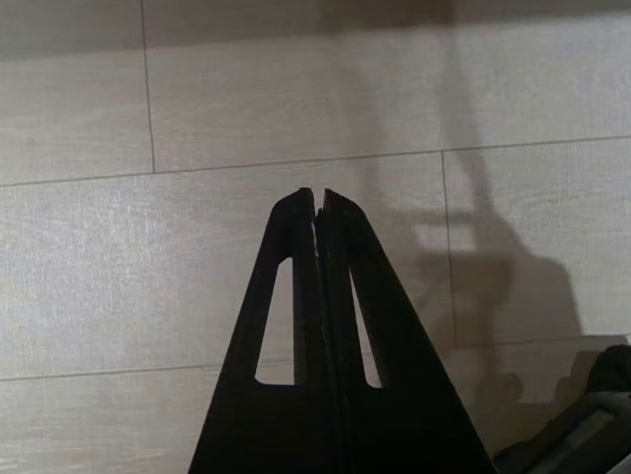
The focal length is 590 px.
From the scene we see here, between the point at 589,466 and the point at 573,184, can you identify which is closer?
the point at 589,466

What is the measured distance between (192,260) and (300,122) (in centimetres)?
17.5

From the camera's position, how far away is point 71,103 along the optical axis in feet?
1.879

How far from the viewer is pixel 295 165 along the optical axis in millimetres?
589

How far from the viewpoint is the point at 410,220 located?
597mm

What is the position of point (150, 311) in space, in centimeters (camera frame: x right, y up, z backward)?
(-16.6, -7.4, -58.2)

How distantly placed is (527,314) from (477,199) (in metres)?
0.126

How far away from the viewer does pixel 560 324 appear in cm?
60.9

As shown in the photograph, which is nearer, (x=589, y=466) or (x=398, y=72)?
(x=589, y=466)

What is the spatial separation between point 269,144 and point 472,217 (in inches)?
8.44

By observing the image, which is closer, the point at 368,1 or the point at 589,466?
the point at 589,466

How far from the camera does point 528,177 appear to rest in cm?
60.3

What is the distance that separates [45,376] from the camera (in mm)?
576

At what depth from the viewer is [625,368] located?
545mm

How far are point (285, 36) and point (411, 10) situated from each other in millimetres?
127

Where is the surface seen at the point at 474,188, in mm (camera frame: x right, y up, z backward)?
(157, 48, -600)

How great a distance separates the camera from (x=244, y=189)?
586mm

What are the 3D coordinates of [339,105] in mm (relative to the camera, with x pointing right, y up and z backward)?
(23, 131, -589)

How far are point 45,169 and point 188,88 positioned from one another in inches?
6.54

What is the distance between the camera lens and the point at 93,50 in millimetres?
573

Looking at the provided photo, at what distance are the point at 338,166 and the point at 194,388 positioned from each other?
26.5 cm
